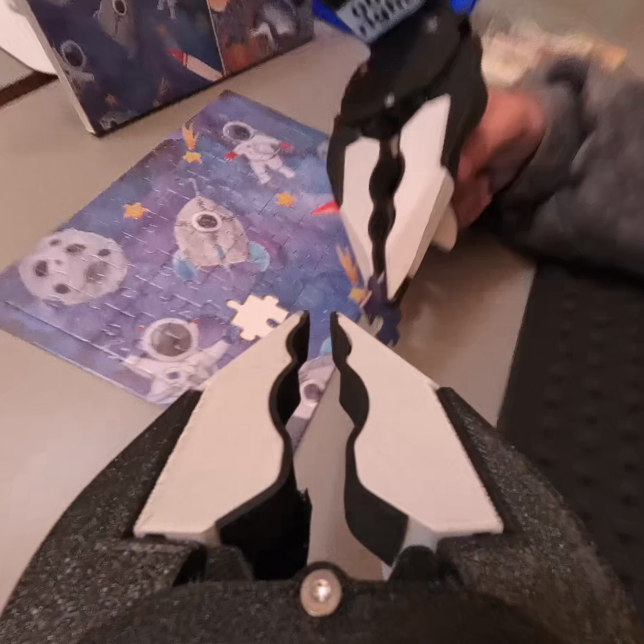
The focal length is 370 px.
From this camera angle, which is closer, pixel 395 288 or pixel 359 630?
pixel 359 630

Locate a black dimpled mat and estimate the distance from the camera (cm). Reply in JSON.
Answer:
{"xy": [578, 388], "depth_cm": 24.7}

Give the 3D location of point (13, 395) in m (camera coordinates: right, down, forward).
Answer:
(-0.169, 0.041, 0.203)

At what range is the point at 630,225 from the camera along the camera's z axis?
0.912ft

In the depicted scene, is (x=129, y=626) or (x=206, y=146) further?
(x=206, y=146)

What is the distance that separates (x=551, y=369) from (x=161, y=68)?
402 millimetres

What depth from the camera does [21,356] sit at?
0.215 m

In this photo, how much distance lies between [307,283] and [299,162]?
0.136m

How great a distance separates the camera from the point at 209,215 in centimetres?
29.9

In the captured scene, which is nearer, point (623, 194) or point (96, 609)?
point (96, 609)

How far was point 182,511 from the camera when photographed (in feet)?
0.208

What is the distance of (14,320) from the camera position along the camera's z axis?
0.739ft

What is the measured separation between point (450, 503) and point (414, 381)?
0.036 meters

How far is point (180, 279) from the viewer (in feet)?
0.859

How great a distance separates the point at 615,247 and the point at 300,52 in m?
0.390

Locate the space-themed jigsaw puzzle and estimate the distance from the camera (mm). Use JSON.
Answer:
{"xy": [170, 244], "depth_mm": 276}

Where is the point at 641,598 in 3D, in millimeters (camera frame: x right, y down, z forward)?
(163, 141, 176)

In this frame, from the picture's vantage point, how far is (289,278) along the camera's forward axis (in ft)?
0.917

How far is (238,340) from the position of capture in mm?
245
